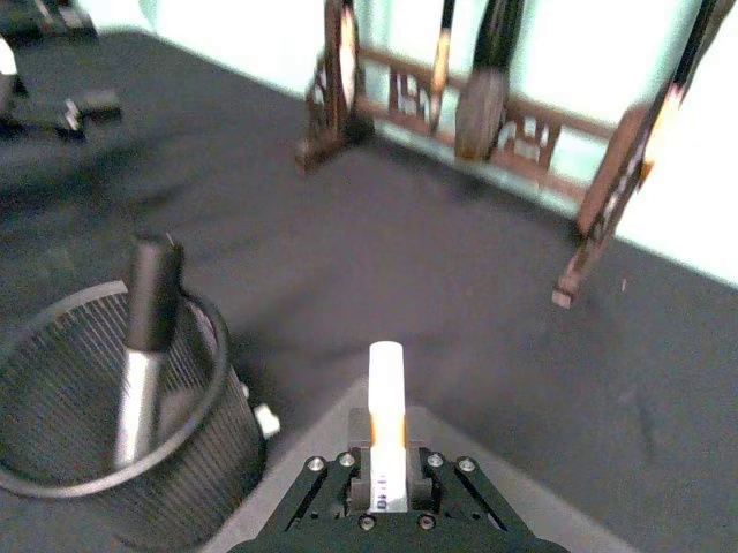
> What is the depth value of the marker at (385,402)? (in meters) A rough figure will do. Tell me briefly.
From the lens, the marker at (385,402) is about 0.15 m away.
> Depth of pixel (68,520) from the viewer? (in meters) A rough figure will do. Tell me briefly.
The camera sees pixel (68,520) at a depth of 0.22 m.
> pixel (187,509) vs pixel (42,266), which is further away
Tell me briefly.
Of the pair pixel (187,509) and pixel (42,266), the one farther out is pixel (42,266).
> Next, the distance between pixel (700,507) and the marker at (385,402). (in meters) A rough figure will do. Tell me briefly.
The direct distance between pixel (700,507) and the marker at (385,402) works out to 0.19 m.
> depth from camera for pixel (541,519)
(in meters) A rough figure will do. Tell me briefly.
Seen from the camera, pixel (541,519) lies at a depth of 0.22 m.
> In this photo, does pixel (700,507) lie less than 0.17 m from the point the shot was taken from?
Nope.
